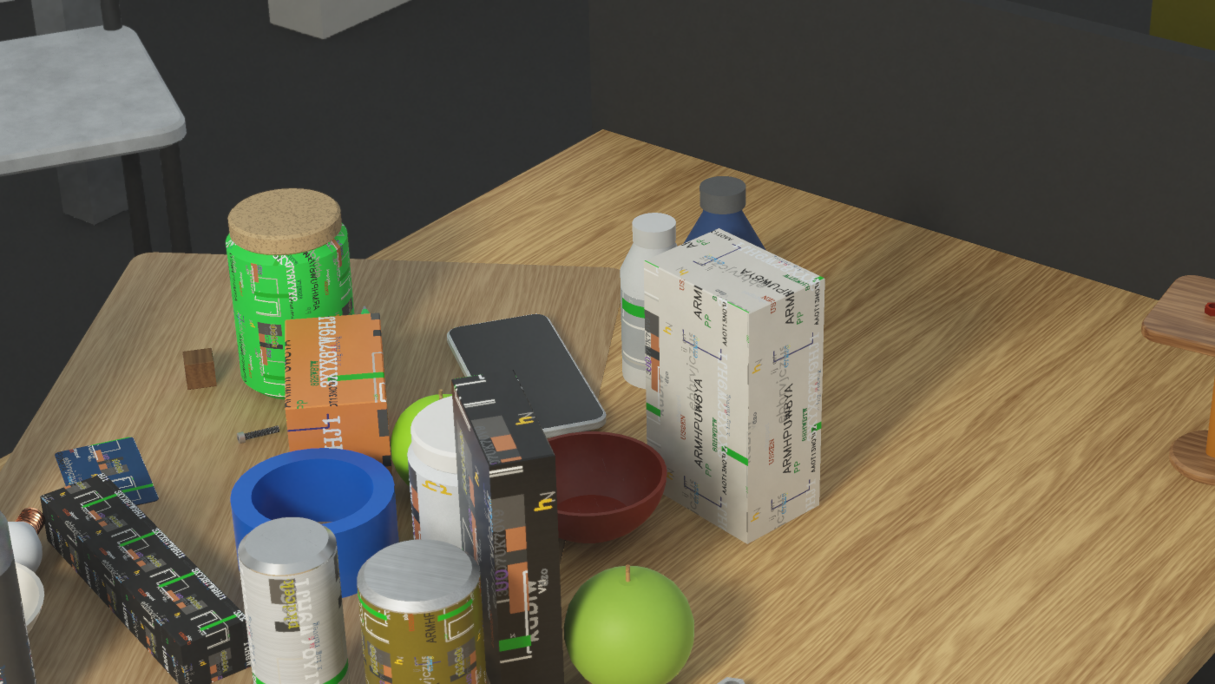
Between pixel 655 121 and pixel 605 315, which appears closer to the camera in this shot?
pixel 605 315

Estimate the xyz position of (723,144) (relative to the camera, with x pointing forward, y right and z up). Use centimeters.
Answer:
(197.9, 9.6, 16.4)

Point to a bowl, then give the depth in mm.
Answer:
(605, 484), 1551 mm

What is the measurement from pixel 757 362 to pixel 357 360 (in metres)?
0.282

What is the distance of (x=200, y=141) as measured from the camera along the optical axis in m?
4.310

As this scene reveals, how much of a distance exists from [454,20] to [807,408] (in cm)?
339.7

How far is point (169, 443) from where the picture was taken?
5.332 ft

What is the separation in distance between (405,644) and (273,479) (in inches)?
10.95

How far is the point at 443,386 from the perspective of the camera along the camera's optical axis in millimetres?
1683

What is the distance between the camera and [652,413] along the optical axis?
1534mm

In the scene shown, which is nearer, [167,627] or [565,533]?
[167,627]

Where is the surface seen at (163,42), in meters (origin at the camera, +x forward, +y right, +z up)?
(4.724, -0.882, 0.594)

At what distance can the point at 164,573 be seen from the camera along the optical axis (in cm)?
142.9

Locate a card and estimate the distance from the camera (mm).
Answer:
(113, 464), 1601 mm

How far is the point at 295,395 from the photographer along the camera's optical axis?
152.8 cm

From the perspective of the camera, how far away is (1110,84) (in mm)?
1721

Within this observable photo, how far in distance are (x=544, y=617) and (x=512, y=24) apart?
3.527 metres

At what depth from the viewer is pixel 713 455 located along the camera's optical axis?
149.9cm

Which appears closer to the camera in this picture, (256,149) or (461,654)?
(461,654)
